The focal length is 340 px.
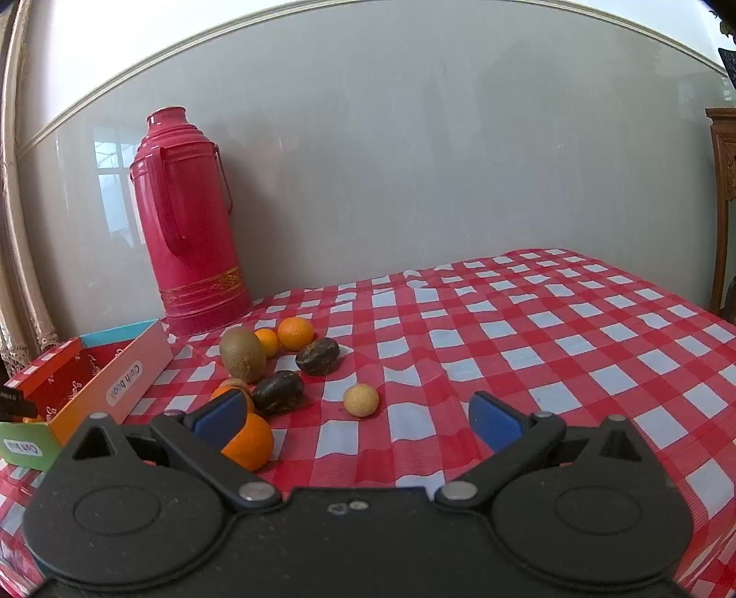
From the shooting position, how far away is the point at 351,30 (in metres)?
0.462

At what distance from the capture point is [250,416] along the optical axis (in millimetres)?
211

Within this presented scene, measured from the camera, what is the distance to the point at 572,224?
0.574 meters

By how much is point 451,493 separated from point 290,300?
1.704 ft

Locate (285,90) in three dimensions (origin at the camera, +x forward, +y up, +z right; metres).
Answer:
(0.504, 0.392, -0.131)

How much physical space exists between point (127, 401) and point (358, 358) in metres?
0.248

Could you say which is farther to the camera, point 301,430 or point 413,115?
point 413,115

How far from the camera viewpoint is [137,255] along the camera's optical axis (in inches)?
23.61

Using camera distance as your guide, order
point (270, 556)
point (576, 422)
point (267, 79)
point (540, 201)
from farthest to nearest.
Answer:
1. point (540, 201)
2. point (267, 79)
3. point (576, 422)
4. point (270, 556)

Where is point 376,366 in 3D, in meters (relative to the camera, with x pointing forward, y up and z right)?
(0.295, -0.046, 0.015)

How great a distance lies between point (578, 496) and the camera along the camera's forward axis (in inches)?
1.88

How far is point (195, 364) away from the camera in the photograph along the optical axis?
38.5 centimetres

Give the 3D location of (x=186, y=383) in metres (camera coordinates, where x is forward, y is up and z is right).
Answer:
(0.340, -0.079, -0.193)

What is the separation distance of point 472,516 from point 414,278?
1.647 ft

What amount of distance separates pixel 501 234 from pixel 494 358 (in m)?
0.383

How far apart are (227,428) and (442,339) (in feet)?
0.855

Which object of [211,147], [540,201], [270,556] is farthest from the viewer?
[540,201]

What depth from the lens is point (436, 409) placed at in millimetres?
227

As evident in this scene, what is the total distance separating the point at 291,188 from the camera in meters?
0.564

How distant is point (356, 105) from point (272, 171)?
0.189 metres

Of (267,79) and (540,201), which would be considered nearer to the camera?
(267,79)

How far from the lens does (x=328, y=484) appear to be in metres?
0.186

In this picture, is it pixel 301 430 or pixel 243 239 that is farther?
pixel 243 239
